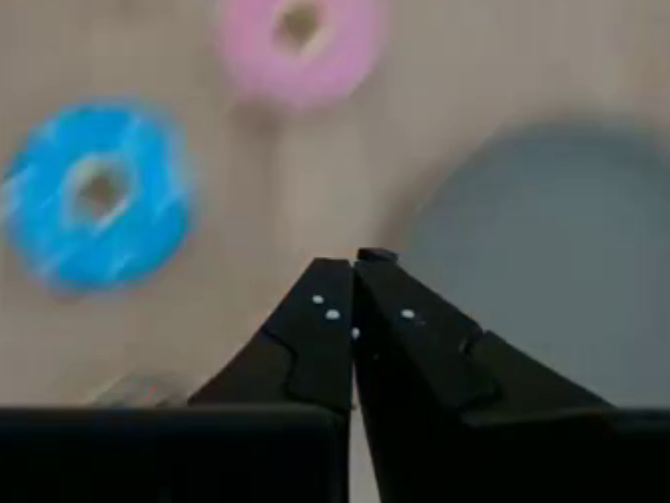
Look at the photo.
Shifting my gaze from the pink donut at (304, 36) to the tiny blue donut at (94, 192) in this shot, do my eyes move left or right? Left
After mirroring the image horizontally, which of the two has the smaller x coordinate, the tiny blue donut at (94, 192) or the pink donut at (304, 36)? The pink donut
